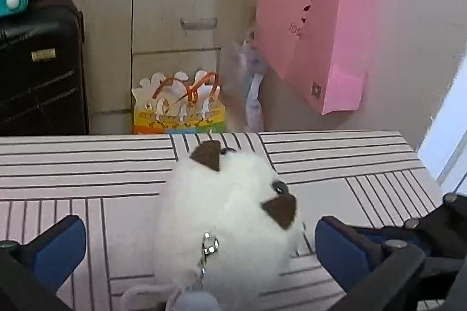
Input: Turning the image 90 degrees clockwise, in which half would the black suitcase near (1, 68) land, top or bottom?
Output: top
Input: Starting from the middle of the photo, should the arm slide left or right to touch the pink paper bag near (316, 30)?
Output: right
